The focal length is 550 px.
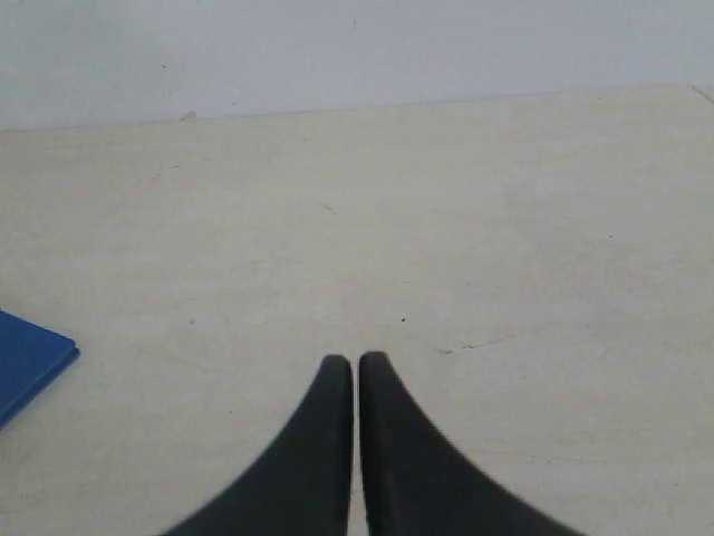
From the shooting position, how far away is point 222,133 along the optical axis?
0.63m

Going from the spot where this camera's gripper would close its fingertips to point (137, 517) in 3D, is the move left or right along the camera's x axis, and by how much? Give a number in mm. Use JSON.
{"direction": "left", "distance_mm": 109}

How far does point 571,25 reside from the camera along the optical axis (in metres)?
0.59

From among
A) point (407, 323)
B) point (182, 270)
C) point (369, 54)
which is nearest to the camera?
point (407, 323)

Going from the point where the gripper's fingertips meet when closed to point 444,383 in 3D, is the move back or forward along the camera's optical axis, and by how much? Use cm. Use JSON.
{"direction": "forward", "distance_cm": 20.1}

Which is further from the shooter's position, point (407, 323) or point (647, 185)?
point (647, 185)

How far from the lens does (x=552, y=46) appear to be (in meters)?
0.61

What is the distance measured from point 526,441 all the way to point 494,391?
3.4cm

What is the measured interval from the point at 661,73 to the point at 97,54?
63.4 centimetres

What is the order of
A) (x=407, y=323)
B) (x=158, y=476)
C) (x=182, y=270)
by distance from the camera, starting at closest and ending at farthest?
(x=158, y=476) → (x=407, y=323) → (x=182, y=270)

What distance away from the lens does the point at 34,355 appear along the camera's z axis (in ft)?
1.18

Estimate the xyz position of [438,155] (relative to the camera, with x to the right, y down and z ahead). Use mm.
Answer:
(83, -88, 545)

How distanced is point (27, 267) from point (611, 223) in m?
0.47

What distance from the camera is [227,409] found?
1.048 ft

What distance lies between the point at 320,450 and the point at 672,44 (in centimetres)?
67.7

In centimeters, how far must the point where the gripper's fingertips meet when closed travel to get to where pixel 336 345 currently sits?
23.5

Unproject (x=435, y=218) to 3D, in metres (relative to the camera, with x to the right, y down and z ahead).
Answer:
(0.067, -0.022, 0.459)

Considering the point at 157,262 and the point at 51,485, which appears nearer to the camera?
the point at 51,485

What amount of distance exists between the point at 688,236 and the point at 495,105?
10.96 inches

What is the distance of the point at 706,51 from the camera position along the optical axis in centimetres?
60.8

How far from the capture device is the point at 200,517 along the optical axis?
6.4 cm

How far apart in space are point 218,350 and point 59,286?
0.16 metres

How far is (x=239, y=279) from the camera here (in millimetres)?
413

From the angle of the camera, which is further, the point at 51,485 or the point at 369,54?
the point at 369,54

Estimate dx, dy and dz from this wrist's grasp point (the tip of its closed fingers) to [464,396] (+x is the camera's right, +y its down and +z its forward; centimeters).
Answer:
(6.0, 5.3, 19.3)

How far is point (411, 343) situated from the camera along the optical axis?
349 mm

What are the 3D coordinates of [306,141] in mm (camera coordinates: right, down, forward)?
(-53, -112, 594)
